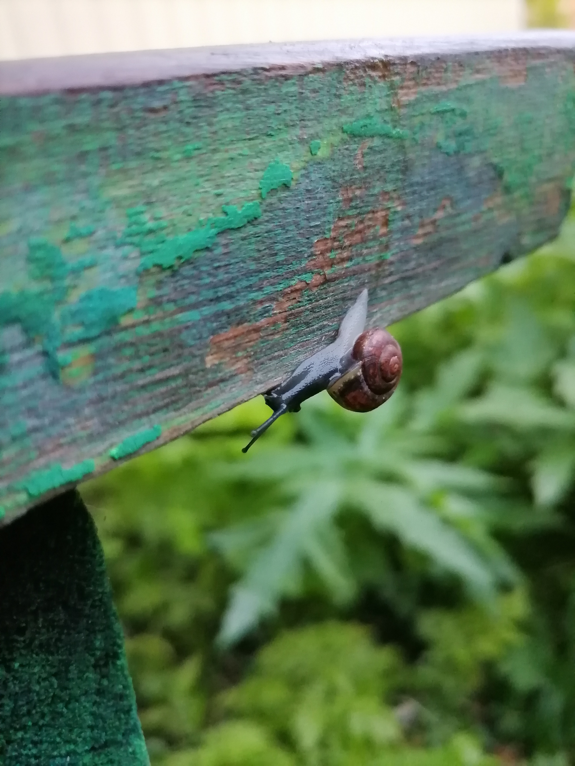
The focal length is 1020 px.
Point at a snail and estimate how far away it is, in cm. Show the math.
Position in the image: (342, 371)
Endpoints: (241, 450), (393, 338)
Apparent size = √((393 − 241)² + (450 − 338)²) = 189 px
True size ≈ 3.9 cm
Depth = focal length × true size / apparent size = 1020 × 3.9 / 189 = 21.0 cm
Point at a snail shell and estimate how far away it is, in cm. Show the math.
Position in the image: (369, 372)
Endpoints: (348, 409), (390, 335)
Apparent size = √((390 − 348)² + (409 − 335)²) = 85 px
True size ≈ 1.8 cm
Depth = focal length × true size / apparent size = 1020 × 1.8 / 85 = 21.6 cm
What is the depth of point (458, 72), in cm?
22.7
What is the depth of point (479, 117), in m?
0.237
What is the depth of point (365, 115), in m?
0.206
